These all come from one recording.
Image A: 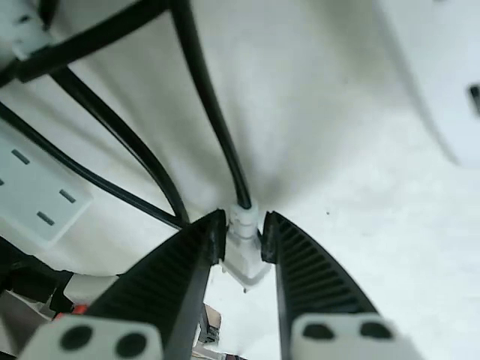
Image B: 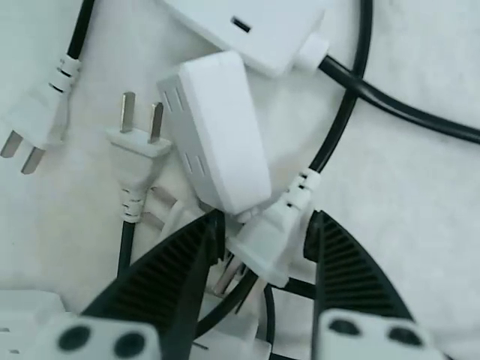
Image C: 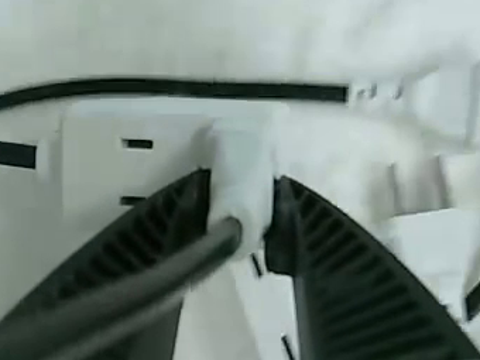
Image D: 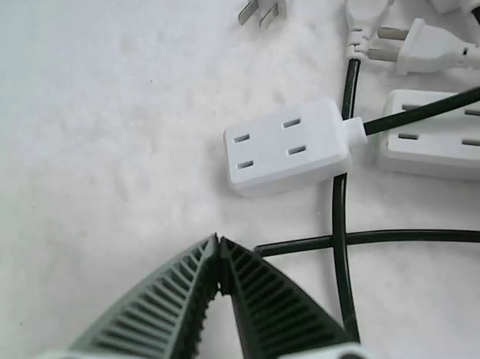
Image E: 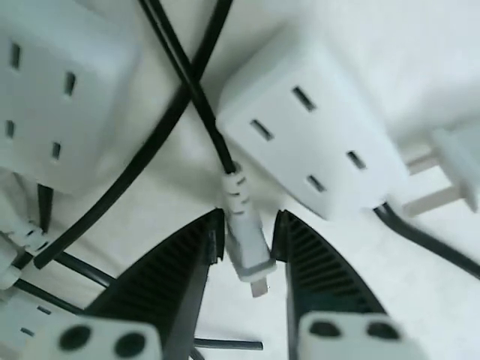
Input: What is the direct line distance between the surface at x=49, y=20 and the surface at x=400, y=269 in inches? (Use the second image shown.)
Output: 6.9 inches.
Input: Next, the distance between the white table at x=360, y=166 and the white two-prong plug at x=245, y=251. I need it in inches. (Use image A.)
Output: 2.1 inches.
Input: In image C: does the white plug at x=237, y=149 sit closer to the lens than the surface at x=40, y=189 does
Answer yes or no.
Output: Yes.
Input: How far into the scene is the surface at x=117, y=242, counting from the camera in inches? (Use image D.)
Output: 5.9 inches.
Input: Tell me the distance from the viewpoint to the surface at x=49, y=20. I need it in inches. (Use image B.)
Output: 5.7 inches.
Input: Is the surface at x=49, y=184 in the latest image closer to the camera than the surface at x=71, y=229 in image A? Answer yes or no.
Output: Yes.
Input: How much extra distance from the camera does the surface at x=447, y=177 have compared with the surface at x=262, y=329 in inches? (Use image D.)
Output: 1.7 inches.
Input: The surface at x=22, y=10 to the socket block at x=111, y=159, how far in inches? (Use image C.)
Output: 3.4 inches.
